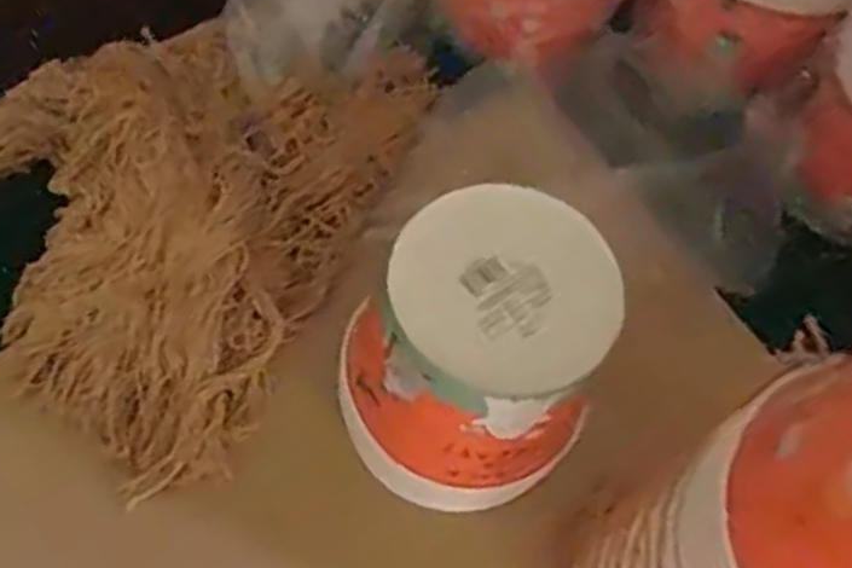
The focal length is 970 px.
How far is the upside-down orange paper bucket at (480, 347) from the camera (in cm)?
59.2
